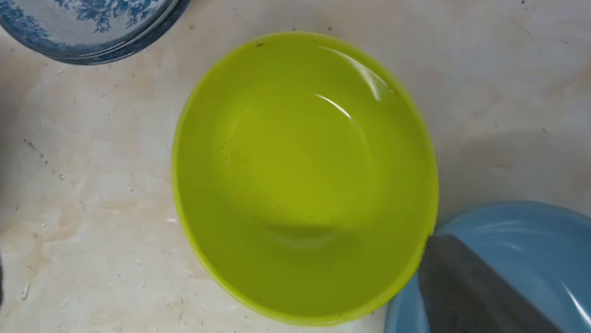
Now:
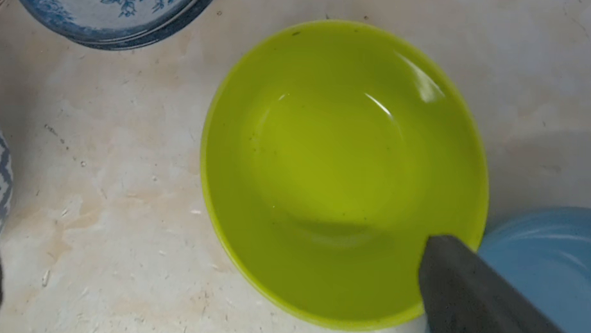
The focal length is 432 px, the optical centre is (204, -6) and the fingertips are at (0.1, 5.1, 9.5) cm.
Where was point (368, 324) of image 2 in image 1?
[331, 319]
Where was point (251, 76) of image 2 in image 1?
[219, 87]
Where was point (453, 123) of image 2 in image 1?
[407, 126]
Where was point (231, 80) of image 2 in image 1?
[199, 91]
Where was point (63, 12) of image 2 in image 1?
[39, 29]
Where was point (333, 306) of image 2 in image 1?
[301, 306]
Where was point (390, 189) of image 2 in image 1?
[353, 192]
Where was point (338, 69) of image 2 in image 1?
[300, 78]
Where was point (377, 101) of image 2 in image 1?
[341, 108]
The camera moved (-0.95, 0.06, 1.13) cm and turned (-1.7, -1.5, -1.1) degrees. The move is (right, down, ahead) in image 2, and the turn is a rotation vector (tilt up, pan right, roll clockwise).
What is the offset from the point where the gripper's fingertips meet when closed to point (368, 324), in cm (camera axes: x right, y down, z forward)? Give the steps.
Match in image 1: (331, 319)
Lens distortion: small
Corrected for the turn = (331, 319) rotated by (1.7, 1.5, 1.1) degrees = (334, 304)
Parallax in x = 334 - 368 = -34 px
Pixels from centre = 334 - 204 = 130 px
Depth = (focal length * move right - pixels from centre * move ahead) / parallax = (432 * (-0.95) - 130 * 1.13) / (-34) = (-410.4 - 146.9) / (-34) = -557.3 / (-34) = 16.4 cm
Right of the camera ~ 6.3 cm
Down from the camera ~ 11.7 cm
Offset = (right, down, depth) - fingertips = (6.3, 11.7, 16.4) - (0.1, 5.1, 9.5) = (6.2, 6.6, 6.9) cm
Would the fingertips close on that exact spot? no
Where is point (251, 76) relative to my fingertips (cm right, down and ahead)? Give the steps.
Match in image 1: (219, 87)
Lens distortion: small
Corrected for the turn = (219, 87) rotated by (1.7, 1.5, 1.1) degrees = (229, 74)
Parallax in x = 229 - 251 = -22 px
Pixels from centre = 229 - 204 = 25 px
Depth = (focal length * move right - pixels from centre * move ahead) / parallax = (432 * (-0.95) - 25 * 1.13) / (-22) = (-410.4 - 28.25) / (-22) = -438.65 / (-22) = 19.9 cm
Right of the camera ~ 2.2 cm
Down from the camera ~ 3.5 cm
Offset = (right, down, depth) - fingertips = (2.2, 3.5, 19.9) - (0.1, 5.1, 9.5) = (2.1, -1.6, 10.4) cm
Would the fingertips close on that exact spot? no
